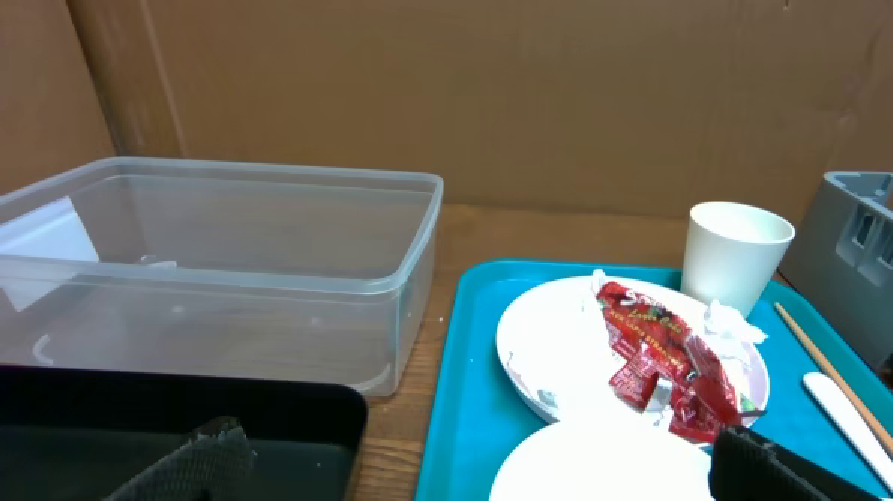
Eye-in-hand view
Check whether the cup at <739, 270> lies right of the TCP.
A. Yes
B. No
A
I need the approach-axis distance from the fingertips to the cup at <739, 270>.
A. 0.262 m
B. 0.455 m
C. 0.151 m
A
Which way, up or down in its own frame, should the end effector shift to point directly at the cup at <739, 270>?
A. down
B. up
A
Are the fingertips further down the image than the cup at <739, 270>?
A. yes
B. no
A
